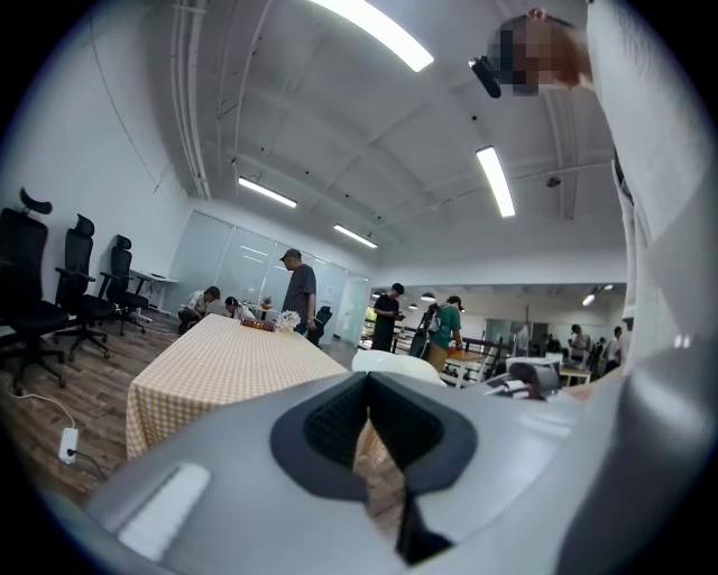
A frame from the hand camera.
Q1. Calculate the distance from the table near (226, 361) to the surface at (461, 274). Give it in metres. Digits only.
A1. 4.06

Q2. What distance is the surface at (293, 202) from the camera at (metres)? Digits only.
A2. 2.94

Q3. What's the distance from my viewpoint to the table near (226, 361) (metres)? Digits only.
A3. 0.52

